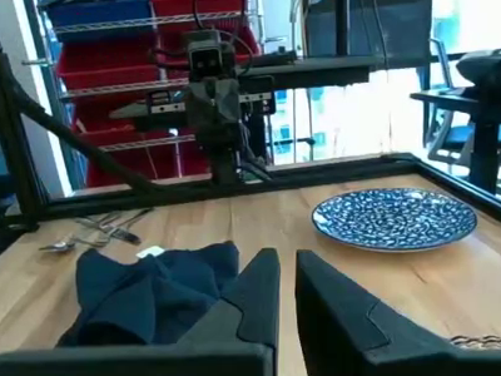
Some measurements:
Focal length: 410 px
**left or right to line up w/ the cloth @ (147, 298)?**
left

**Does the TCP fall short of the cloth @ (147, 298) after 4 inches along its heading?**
Yes

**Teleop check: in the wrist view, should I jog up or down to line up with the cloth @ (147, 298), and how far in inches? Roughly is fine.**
down: 5

